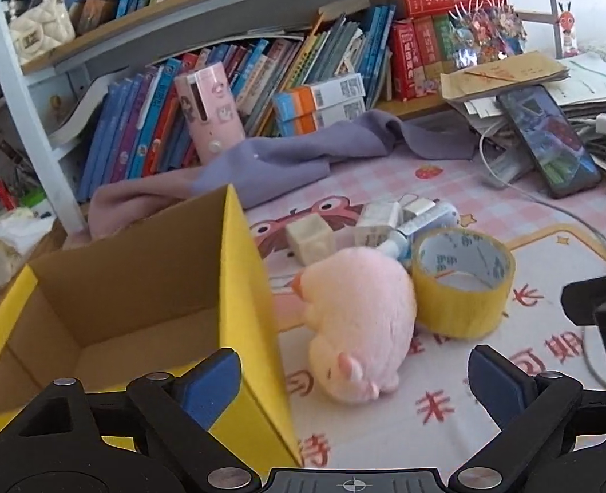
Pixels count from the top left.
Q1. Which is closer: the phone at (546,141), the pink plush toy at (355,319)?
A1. the pink plush toy

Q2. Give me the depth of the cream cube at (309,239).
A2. approx. 434 mm

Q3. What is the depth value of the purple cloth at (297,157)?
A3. approx. 612 mm

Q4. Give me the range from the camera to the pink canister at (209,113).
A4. approx. 620 mm

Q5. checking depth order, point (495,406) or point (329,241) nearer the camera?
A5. point (495,406)

